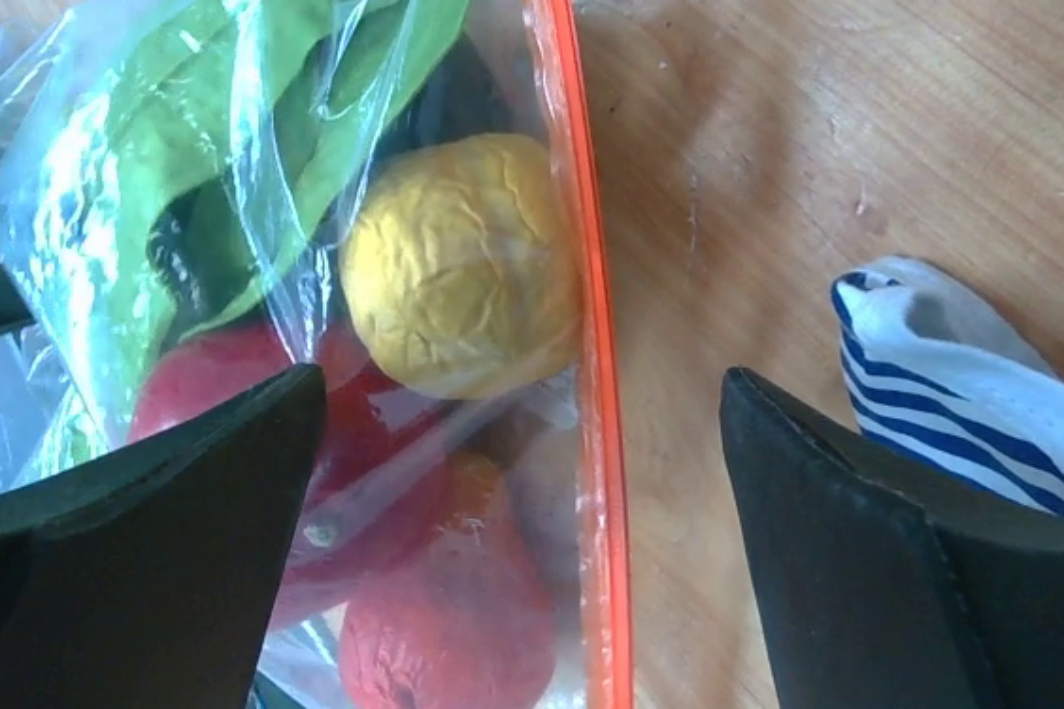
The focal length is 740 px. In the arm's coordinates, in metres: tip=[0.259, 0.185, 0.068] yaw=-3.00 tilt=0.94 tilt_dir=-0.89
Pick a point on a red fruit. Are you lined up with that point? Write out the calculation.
Red fruit: pixel (449, 638)
Where the gripper would land, going straight down: (525, 383)
Error right in the image ~ -0.024 m
Error up in the image ~ -0.065 m
Image right, in the arm's axes = (cos(yaw), sin(yaw)) = (cos(-3.00), sin(-3.00)) = (-0.990, -0.141)
Image up, in the arm's axes = (-sin(yaw), cos(yaw)) = (0.141, -0.990)
Move = error right * image right + error up * image up = -0.024 * (-0.990, -0.141) + (-0.065) * (0.141, -0.990) = (0.015, 0.068) m
New position = tip + move = (0.259, 0.185) + (0.015, 0.068) = (0.274, 0.253) m
Distance to move = sqrt(0.015**2 + 0.068**2) = 0.070 m
Lined up (within 0.02 m)? 0.070 >= 0.02, so no
